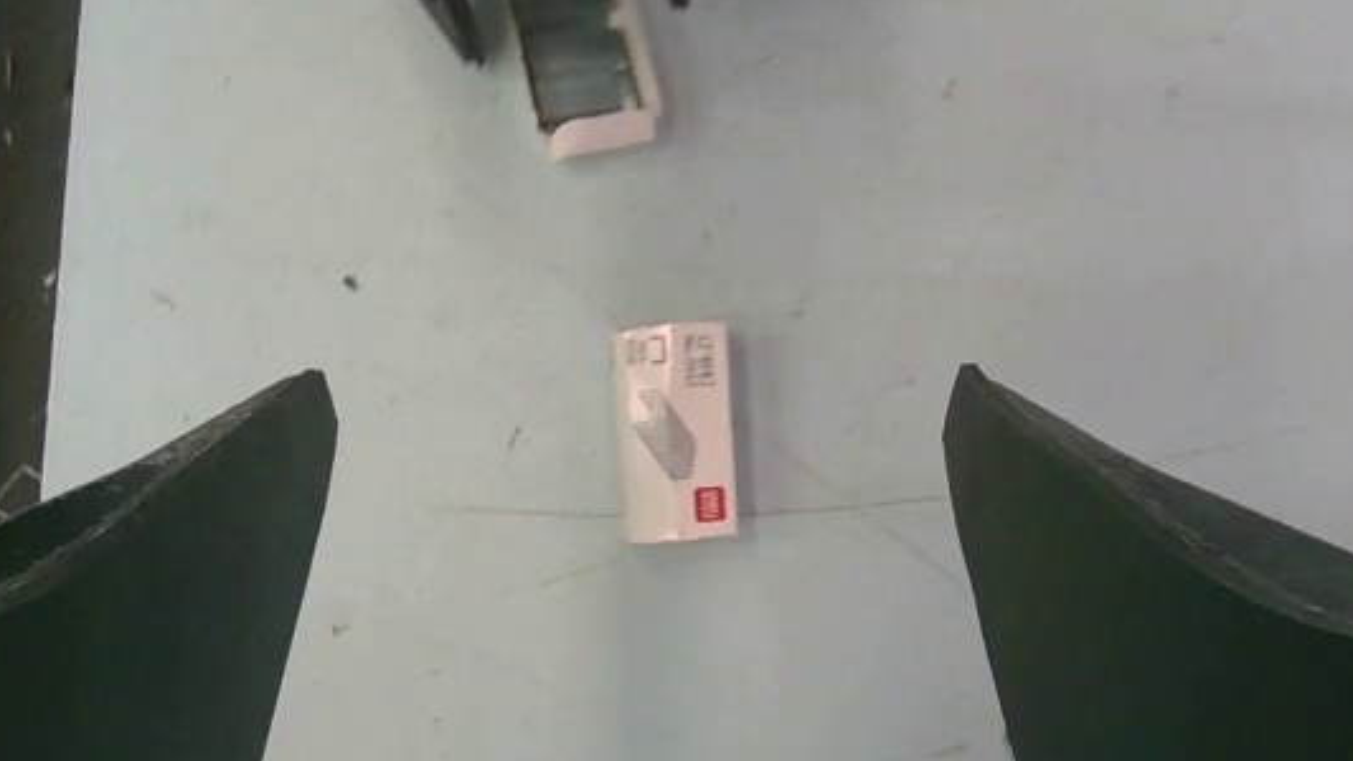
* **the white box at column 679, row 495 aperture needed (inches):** 1
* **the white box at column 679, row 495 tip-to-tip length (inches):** 2
